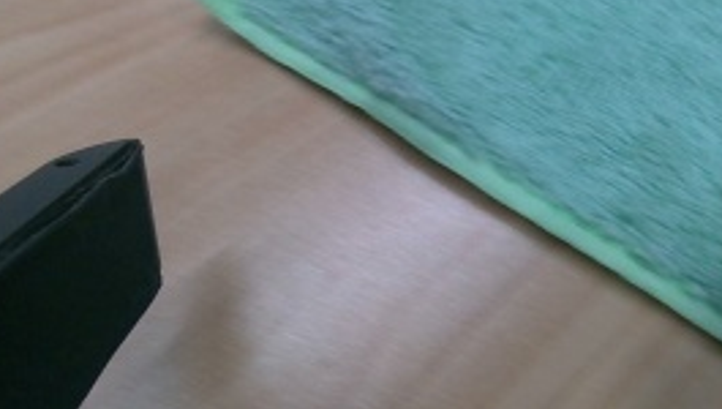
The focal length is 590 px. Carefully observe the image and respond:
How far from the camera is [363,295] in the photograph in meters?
0.114

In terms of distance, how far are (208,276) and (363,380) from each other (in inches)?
1.41

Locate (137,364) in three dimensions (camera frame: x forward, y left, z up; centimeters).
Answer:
(11.2, 4.0, -2.9)

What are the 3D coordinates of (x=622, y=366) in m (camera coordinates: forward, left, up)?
(0.106, -0.048, -0.030)

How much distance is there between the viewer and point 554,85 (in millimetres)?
129

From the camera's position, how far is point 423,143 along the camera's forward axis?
125 millimetres

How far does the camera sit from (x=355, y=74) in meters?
0.132

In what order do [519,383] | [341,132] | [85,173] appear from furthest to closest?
1. [341,132]
2. [519,383]
3. [85,173]

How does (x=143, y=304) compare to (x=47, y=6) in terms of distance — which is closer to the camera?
(x=143, y=304)

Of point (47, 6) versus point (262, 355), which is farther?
point (47, 6)

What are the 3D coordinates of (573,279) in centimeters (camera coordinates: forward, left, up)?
(11.3, -4.1, -1.5)

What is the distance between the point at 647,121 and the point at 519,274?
46 millimetres

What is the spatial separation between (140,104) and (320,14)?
4.5cm

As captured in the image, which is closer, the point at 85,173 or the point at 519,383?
the point at 85,173

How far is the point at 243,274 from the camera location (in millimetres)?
117

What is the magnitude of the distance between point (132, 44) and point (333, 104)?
49 millimetres

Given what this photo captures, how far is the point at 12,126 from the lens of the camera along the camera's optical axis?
132mm

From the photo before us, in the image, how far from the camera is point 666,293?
0.111 m

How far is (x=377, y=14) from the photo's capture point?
138 millimetres

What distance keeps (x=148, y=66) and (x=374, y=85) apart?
5.1 centimetres

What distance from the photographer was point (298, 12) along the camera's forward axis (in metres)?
0.139

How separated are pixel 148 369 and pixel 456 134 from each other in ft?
0.246

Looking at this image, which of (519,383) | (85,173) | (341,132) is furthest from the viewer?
(341,132)
